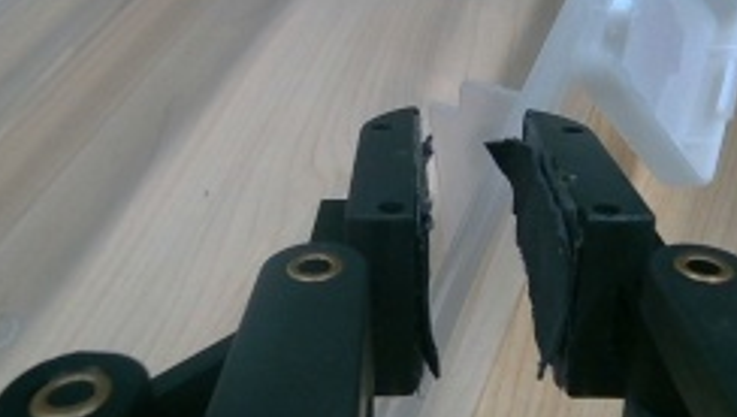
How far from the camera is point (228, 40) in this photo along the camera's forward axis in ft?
0.929

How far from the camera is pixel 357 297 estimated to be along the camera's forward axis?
7.3 centimetres

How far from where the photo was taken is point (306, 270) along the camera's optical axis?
0.264 ft

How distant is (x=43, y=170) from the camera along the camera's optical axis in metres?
0.256

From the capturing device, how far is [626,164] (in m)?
0.220

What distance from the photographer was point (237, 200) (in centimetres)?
23.5

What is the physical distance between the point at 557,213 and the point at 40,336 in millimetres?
187

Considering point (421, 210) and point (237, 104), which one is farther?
point (237, 104)

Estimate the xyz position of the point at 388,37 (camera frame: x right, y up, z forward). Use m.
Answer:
(0.009, 0.071, 0.271)

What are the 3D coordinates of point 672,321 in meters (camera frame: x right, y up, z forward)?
(0.032, -0.012, 0.068)

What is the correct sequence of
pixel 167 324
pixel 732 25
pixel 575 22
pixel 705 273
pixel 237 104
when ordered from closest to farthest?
pixel 705 273
pixel 575 22
pixel 732 25
pixel 167 324
pixel 237 104

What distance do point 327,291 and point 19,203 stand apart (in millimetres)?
213

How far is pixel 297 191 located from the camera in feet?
0.766

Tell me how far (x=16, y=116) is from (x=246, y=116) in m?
0.096

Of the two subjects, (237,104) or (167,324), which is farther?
(237,104)

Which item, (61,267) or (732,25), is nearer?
(732,25)

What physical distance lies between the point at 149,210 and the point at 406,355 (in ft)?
0.569

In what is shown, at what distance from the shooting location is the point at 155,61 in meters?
0.281

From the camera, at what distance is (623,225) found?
0.255 feet

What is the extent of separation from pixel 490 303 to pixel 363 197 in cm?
12.2

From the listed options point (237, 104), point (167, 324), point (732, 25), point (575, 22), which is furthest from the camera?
point (237, 104)

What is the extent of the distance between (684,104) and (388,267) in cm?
11.6

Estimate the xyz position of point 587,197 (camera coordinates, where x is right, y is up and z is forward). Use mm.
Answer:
(28, 1, 83)
